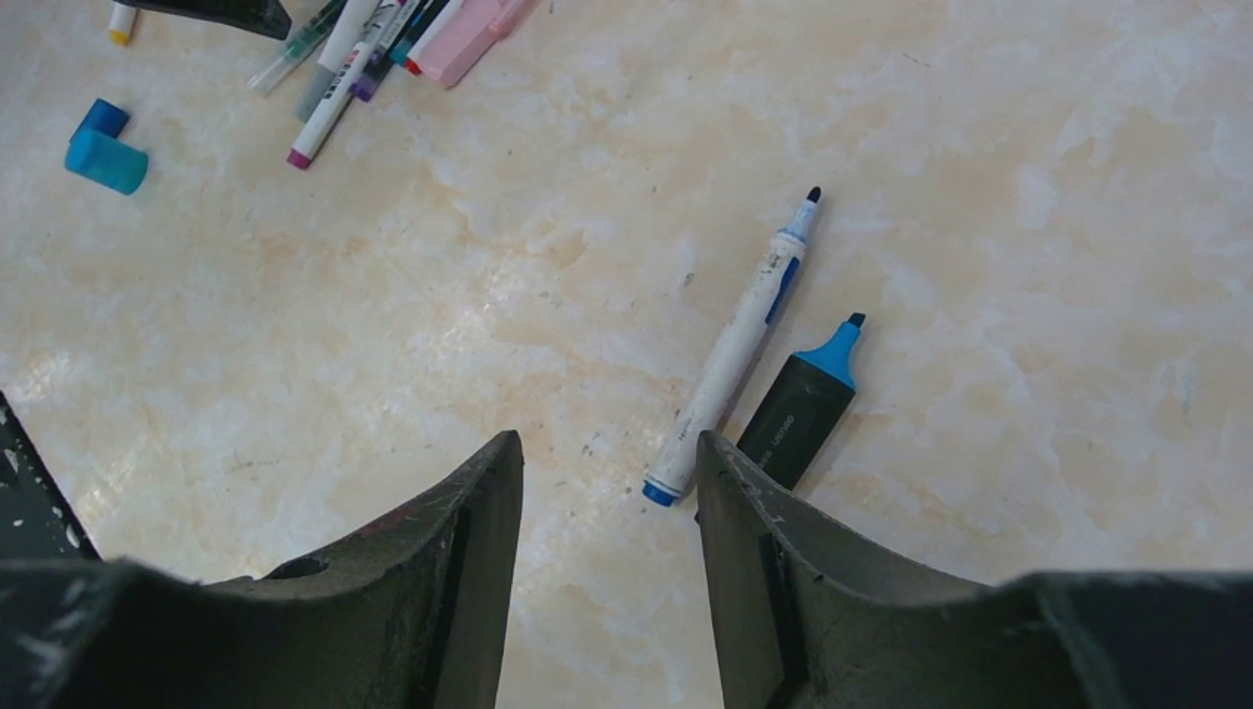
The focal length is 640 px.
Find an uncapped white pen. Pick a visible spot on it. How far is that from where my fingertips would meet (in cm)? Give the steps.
Where the fingertips would meet: pixel (609, 447), depth ≈ 14.9 cm
Uncapped white pen: pixel (735, 347), depth ≈ 25.0 cm
Ahead = object depth − fingertip depth = 25.0 − 14.9 = 10.1 cm
Right of the fingertips ≈ 4.6 cm
Down from the fingertips ≈ -2.5 cm
Distance = √(ahead² + right² + down²) = √(10.1² + 4.6² + (-2.5)²) = 11.4 cm
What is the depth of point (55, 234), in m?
0.374
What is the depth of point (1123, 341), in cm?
22.4
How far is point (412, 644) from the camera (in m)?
0.068
